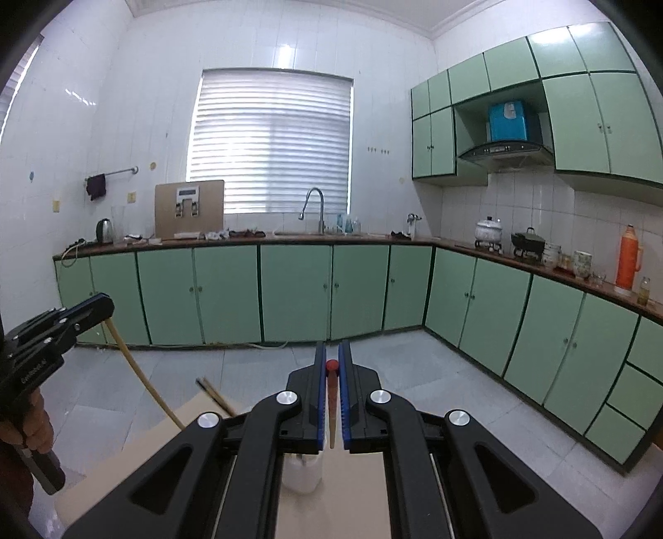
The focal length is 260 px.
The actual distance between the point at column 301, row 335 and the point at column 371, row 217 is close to 127.3 centimeters.
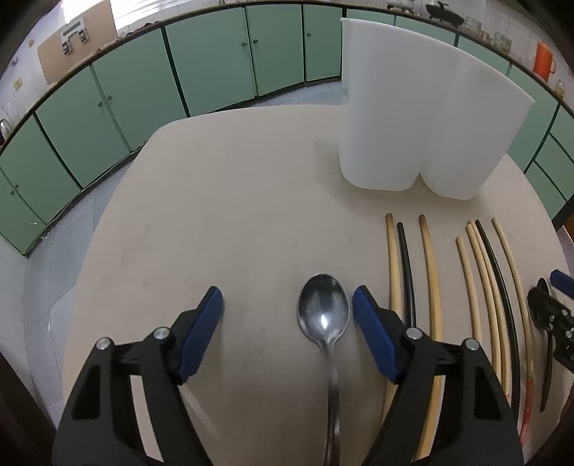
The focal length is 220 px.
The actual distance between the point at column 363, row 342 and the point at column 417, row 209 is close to 11.1 centimeters.
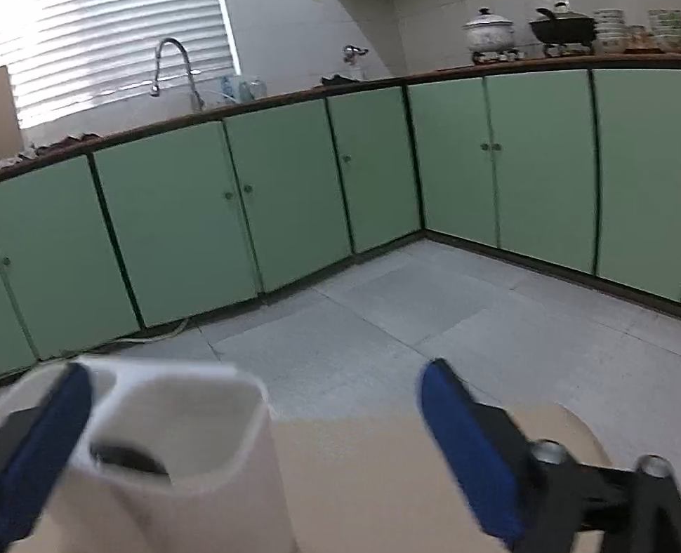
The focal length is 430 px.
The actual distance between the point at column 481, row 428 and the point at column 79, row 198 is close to 149.8 centimeters.
